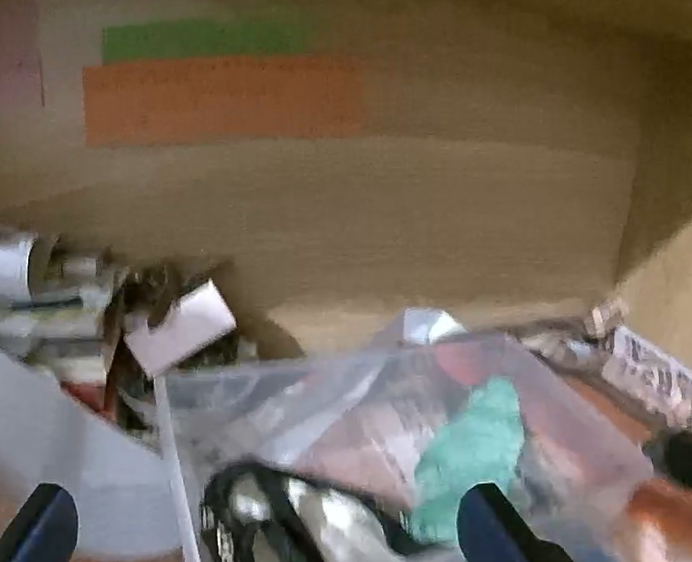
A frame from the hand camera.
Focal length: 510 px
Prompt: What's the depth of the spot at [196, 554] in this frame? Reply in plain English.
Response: The spot at [196, 554] appears at a camera distance of 168 millimetres.

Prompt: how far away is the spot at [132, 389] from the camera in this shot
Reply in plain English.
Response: The distance between the lens and the spot at [132, 389] is 321 millimetres.

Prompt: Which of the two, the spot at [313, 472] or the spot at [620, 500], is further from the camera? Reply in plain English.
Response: Between the spot at [313, 472] and the spot at [620, 500], the greater distance from the camera belongs to the spot at [313, 472].

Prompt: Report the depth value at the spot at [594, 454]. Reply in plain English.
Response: Along the camera's viewing axis, the spot at [594, 454] is 286 millimetres out.

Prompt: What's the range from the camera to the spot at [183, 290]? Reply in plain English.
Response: From where the picture was taken, the spot at [183, 290] is about 333 millimetres away.

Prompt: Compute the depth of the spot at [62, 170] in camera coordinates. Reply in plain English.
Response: The distance between the lens and the spot at [62, 170] is 328 millimetres.

